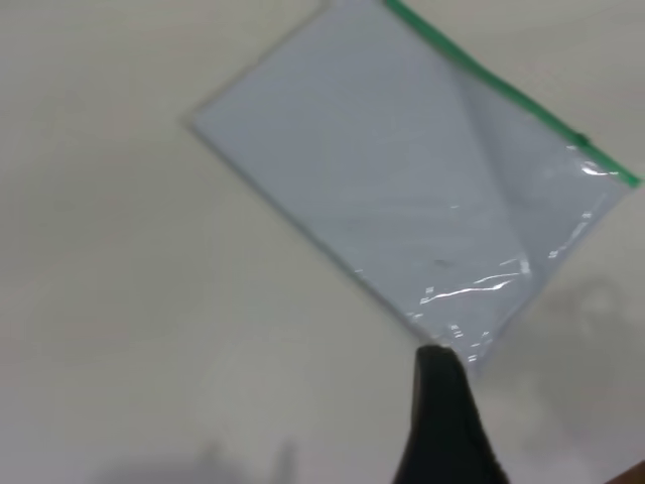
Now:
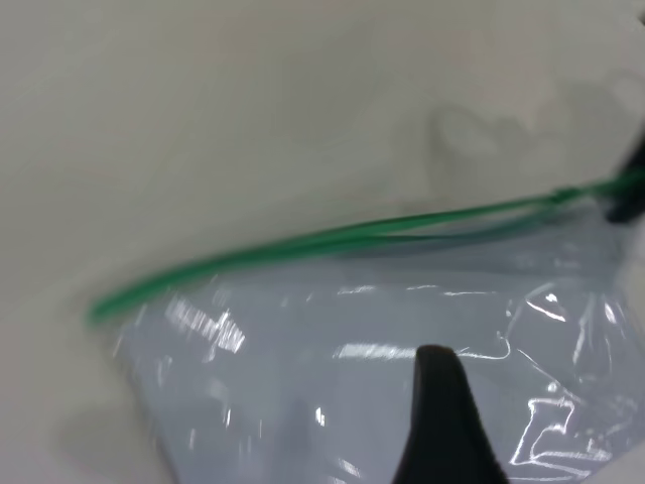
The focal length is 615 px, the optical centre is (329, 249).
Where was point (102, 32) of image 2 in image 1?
out of view
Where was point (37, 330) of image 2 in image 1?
[174, 145]
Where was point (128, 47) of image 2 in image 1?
out of view
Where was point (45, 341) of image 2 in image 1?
[176, 154]
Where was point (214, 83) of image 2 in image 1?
[346, 29]
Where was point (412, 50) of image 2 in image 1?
[501, 49]
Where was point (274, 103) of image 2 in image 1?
[385, 55]
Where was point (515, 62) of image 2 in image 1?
[580, 80]
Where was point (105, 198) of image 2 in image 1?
[246, 79]
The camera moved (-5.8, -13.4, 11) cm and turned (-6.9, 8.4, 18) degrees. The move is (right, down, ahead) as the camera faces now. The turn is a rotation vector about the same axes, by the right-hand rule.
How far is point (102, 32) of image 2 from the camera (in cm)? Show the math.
Match in image 1: out of view, so can't triangulate
Depth by eye ≈ 41.6 cm
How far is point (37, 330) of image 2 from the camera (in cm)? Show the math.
Match in image 1: (174, 145)
Lens distortion: small
Without the rotation = (174, 145) rotated by (6.9, -8.4, -18) degrees = (31, 133)
Disparity in y = 133 − 330 = -197 px
Pixels from centre = 133 − 249 = -116 px
Depth = (focal length × move down − pixels from centre × move ahead) / disparity = (615 × (-13.4) − (-116) × 11) / (-197) = (-8241 − (-1276)) / (-197) = -6965 / (-197) = 35.4 cm
